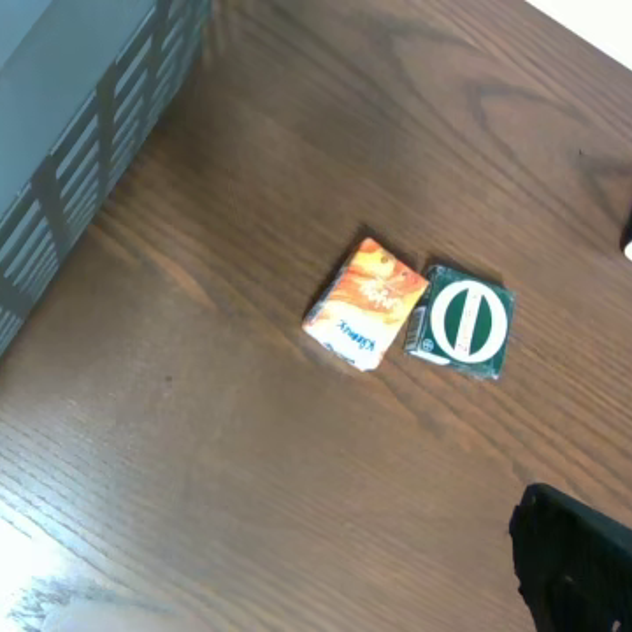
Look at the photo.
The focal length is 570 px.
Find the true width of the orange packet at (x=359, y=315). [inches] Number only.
2.1
